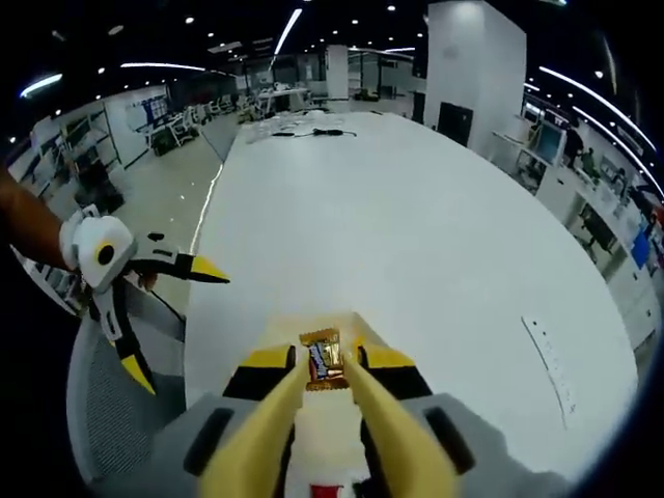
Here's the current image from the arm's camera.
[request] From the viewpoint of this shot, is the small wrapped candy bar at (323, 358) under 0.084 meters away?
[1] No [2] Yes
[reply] [1]
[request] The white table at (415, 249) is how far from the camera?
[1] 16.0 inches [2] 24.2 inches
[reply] [1]
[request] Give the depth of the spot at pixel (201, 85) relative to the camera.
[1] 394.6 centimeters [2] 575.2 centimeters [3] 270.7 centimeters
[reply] [1]
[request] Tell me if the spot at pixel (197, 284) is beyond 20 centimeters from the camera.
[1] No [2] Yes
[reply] [2]
